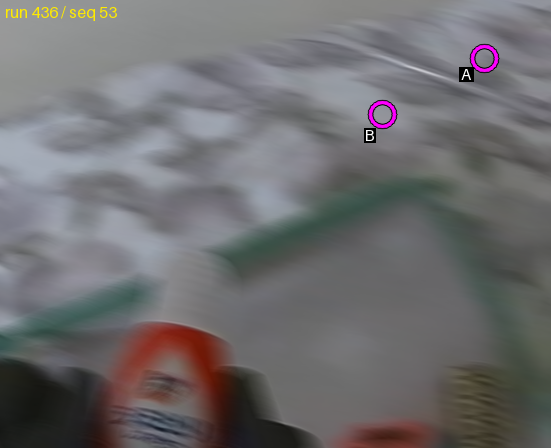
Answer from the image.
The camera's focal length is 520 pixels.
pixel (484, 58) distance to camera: 299 mm.
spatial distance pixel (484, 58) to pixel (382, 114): 89 mm.
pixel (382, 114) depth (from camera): 280 mm.
